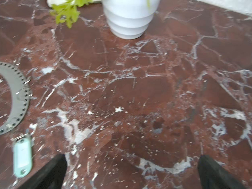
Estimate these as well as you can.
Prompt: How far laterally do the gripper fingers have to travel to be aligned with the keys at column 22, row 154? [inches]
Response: 6.1 in left

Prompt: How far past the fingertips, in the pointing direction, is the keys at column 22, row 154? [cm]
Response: 7.2 cm

